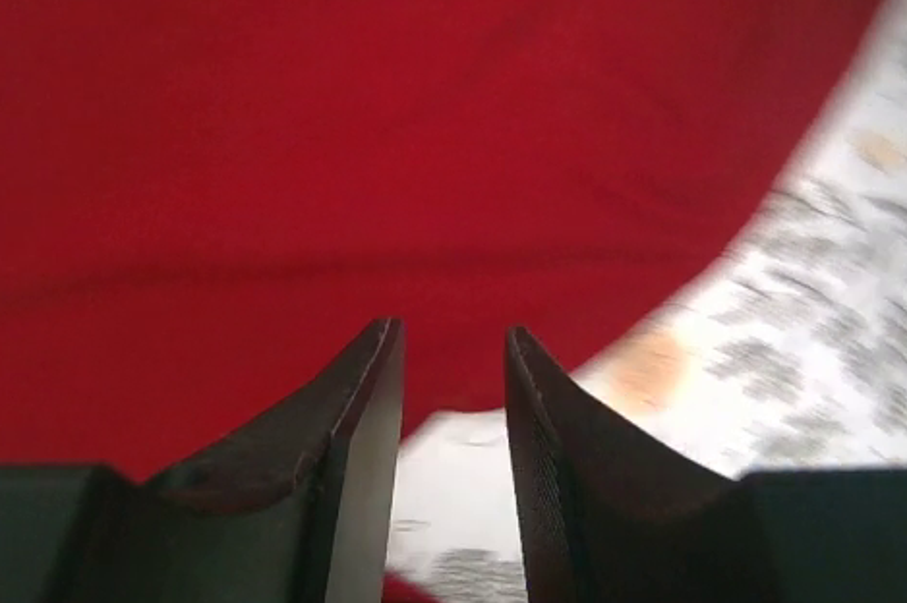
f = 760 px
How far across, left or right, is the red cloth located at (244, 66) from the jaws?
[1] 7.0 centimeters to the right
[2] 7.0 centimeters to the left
[2] 7.0 centimeters to the left
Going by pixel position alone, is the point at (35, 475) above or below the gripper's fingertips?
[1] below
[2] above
[1] below
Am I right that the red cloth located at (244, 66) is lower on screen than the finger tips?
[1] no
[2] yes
[1] no
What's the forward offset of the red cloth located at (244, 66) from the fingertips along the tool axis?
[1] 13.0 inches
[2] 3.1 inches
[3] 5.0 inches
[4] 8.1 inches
[3] 5.0 inches
